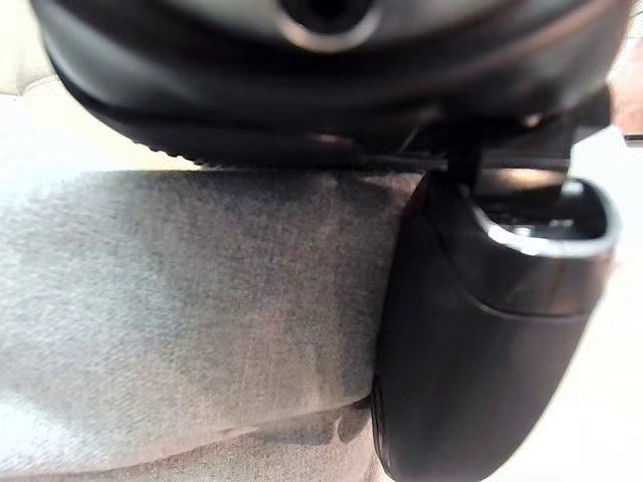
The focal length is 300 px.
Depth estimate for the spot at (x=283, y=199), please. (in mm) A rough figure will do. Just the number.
61
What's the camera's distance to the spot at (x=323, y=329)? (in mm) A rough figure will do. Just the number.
65
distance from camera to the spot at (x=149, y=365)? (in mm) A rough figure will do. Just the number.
58
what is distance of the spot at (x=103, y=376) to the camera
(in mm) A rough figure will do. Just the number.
58
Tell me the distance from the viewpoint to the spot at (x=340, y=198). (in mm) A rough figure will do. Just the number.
63
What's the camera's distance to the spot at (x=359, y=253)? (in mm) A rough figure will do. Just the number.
64
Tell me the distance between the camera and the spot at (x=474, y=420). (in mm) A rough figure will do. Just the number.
57
